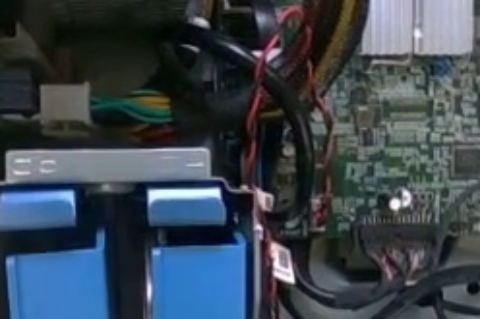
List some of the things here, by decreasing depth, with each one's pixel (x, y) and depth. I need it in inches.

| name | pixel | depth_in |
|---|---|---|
| black cable | [355, 296] | 12.1 |
| multicolored wire bundle | [151, 107] | 9.4 |

